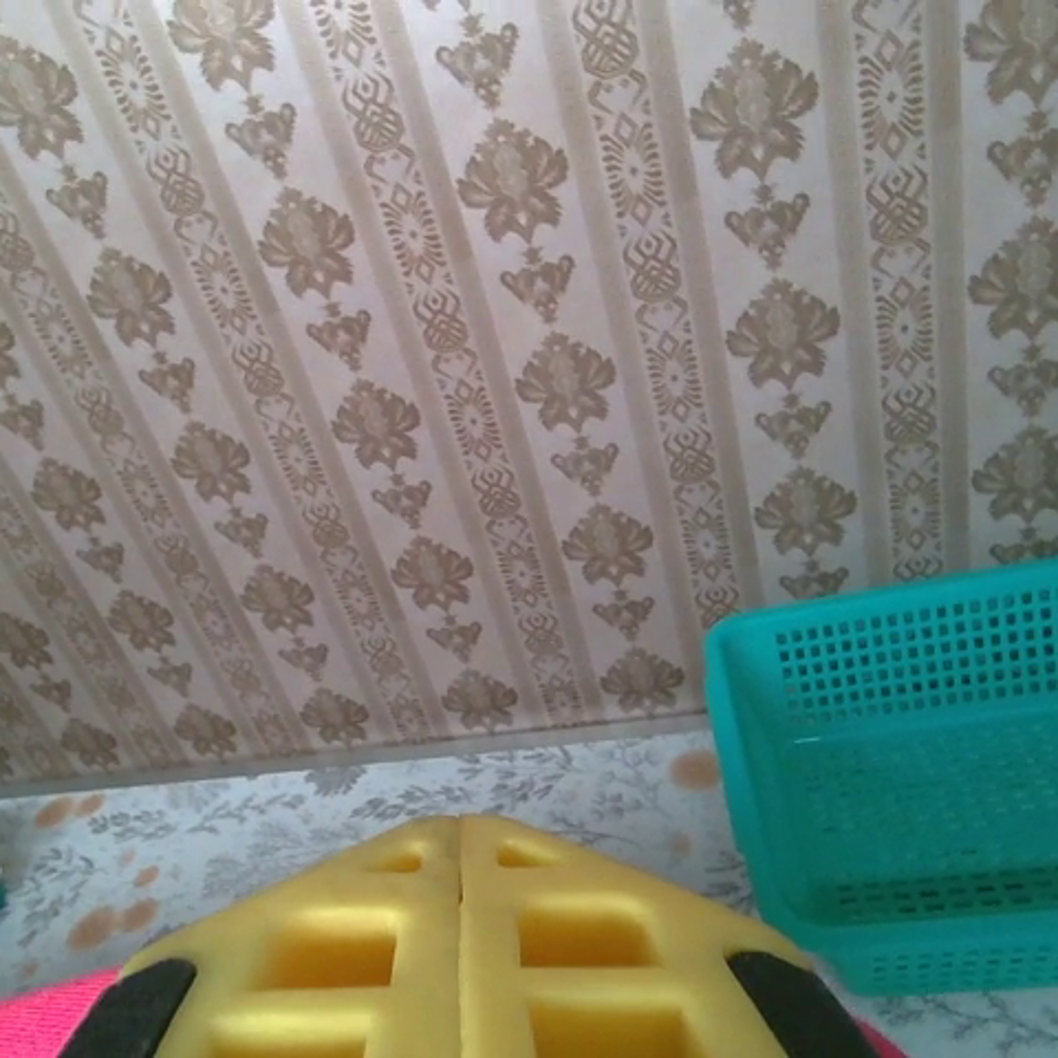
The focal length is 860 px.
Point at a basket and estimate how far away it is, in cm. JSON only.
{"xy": [933, 743], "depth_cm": 59.8}
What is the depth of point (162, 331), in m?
0.620
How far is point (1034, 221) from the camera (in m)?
0.489
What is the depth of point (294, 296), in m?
0.588
